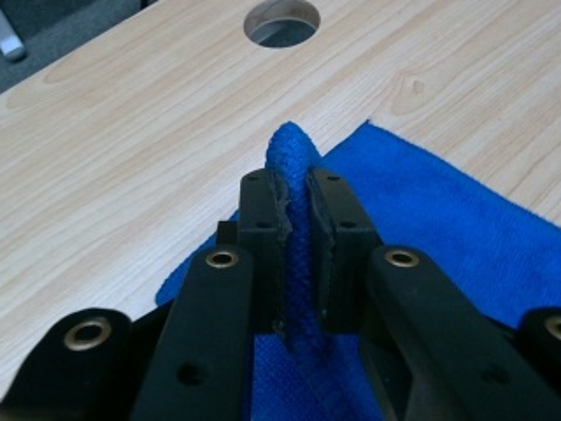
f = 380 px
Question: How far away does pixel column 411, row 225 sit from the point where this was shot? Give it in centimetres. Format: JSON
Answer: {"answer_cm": 17.4}

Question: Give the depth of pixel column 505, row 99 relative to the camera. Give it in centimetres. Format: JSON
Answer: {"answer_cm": 20.5}

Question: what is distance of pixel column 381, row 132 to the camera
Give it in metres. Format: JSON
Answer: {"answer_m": 0.197}

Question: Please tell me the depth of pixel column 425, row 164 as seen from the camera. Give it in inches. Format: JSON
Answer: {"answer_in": 7.4}

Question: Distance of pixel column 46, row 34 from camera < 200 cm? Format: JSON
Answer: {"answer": true}

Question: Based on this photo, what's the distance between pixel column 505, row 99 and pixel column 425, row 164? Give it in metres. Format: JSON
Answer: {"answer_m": 0.064}

